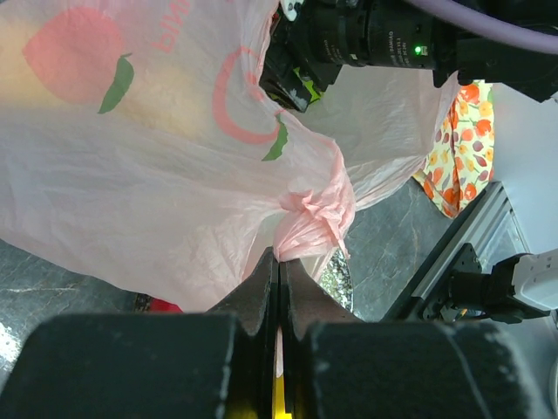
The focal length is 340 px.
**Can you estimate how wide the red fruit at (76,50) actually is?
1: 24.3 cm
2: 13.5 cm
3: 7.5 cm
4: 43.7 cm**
3

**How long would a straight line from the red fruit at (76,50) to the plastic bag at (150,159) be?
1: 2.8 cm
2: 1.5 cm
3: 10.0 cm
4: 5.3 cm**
3

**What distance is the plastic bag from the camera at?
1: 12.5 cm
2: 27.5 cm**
2

